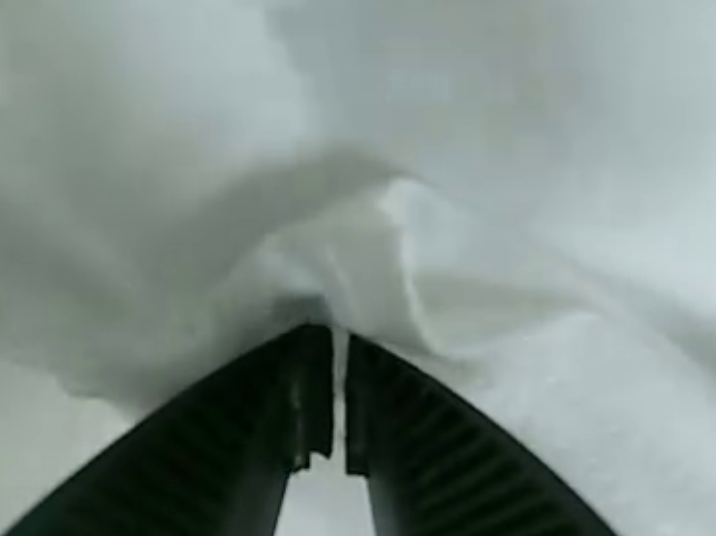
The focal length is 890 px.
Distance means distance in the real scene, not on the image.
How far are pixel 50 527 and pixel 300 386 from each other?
1.55 inches

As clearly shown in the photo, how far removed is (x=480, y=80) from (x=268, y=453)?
0.195 feet

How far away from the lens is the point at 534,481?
0.101 m

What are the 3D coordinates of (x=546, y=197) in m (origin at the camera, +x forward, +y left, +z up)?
(0.135, -0.029, 0.011)

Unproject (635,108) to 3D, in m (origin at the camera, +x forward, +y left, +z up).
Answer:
(0.126, -0.040, 0.023)

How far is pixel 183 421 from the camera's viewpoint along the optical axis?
0.369ft

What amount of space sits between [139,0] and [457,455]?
72 mm

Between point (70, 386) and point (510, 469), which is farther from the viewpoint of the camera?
point (70, 386)

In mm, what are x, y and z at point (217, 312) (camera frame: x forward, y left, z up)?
(137, 21, -7)

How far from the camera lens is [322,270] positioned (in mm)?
134

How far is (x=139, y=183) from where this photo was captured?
13.2cm

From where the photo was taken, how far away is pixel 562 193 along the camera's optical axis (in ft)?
0.441

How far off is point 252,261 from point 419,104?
0.112ft

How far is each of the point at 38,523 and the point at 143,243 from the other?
0.167ft

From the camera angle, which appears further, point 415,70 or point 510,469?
point 415,70

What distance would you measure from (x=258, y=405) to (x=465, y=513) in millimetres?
33

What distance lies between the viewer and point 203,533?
0.310 feet

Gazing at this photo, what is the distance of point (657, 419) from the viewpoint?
147 millimetres

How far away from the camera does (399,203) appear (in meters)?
0.134

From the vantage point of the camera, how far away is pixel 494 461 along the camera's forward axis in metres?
0.105
